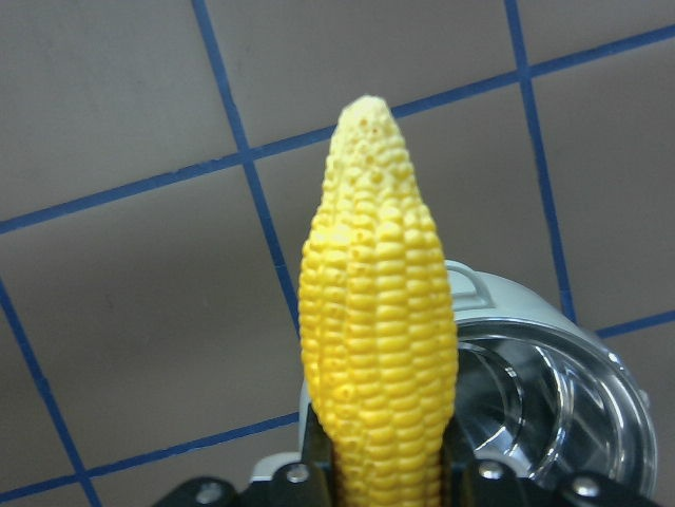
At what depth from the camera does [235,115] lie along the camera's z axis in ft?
1.311

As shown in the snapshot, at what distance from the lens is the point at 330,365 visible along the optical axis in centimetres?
13.0

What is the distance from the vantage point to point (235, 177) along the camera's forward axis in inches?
16.13

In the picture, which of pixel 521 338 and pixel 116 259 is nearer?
pixel 521 338

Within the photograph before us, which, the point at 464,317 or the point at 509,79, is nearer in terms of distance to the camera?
the point at 464,317

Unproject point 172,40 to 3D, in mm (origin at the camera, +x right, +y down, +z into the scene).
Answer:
(-135, -168, 387)

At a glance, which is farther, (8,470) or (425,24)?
(8,470)

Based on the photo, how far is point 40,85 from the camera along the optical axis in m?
0.390

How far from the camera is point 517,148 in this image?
0.413 m

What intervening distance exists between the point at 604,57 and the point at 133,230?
419 mm

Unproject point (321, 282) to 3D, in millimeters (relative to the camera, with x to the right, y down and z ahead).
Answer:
(-5, 8, 128)

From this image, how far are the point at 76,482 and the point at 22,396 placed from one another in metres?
0.096

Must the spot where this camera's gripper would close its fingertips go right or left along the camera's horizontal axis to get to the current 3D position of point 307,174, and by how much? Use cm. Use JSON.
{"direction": "left", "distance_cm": 4.1}

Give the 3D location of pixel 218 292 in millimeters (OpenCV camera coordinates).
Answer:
(-108, 35, 428)

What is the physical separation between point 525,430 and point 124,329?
35.8 centimetres

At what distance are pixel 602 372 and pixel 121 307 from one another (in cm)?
38.1

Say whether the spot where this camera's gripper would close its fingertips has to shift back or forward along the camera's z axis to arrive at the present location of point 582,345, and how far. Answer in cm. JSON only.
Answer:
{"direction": "forward", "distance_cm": 14.9}

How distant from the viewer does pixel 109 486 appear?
0.460 meters

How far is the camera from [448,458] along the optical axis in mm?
123

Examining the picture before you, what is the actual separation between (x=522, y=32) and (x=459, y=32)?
52 millimetres

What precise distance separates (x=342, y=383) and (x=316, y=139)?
1.004 feet

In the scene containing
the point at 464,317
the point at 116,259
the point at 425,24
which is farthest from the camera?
the point at 116,259

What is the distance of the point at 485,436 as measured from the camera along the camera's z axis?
42.3cm

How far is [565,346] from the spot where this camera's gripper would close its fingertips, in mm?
202

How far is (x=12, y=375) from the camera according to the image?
436 millimetres

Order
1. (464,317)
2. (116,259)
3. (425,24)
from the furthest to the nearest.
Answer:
(116,259) → (425,24) → (464,317)

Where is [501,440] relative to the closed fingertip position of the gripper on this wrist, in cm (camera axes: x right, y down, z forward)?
(12.6, 10.4, 26.1)
